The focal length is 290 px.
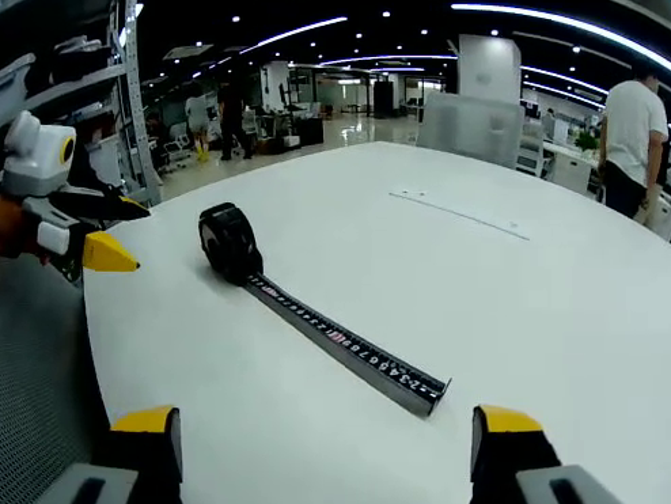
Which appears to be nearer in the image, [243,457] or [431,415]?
[243,457]

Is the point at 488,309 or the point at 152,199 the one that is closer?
the point at 488,309

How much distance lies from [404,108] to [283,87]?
106.16 inches

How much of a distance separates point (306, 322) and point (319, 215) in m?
0.269

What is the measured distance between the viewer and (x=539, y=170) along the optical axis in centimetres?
226.0

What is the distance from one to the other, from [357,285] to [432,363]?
0.128m

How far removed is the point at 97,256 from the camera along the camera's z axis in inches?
6.12

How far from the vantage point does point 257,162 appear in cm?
408.1

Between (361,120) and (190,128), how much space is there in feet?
11.202

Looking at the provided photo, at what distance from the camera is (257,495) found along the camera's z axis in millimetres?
130

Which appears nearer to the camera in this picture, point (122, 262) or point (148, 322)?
point (122, 262)

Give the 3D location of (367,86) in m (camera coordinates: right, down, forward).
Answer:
(0.718, -3.693, 5.599)

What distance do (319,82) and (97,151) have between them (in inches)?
230.28

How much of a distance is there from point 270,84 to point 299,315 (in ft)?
20.739

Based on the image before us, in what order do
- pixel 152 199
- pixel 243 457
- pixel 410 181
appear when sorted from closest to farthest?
pixel 243 457, pixel 410 181, pixel 152 199

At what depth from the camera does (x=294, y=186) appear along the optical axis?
649 mm

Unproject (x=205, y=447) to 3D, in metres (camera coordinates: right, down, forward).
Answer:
(-0.094, 0.140, 0.157)

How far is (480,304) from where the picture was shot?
288mm

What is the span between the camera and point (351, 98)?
230.88 inches

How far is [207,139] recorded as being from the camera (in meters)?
4.840

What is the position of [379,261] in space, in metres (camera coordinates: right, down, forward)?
(0.057, 0.012, 0.366)

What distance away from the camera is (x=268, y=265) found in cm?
36.5

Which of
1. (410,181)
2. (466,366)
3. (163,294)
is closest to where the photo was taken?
(466,366)
